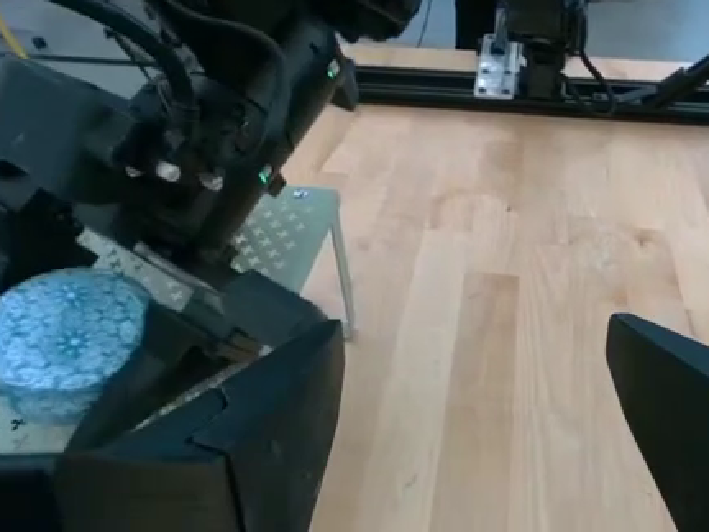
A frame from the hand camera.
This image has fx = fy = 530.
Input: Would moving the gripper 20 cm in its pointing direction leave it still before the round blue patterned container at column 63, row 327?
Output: No.
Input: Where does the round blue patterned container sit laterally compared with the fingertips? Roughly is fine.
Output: From here, 16 cm left.
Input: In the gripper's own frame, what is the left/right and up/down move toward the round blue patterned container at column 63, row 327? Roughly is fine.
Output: Shift 16 cm left and 5 cm down.
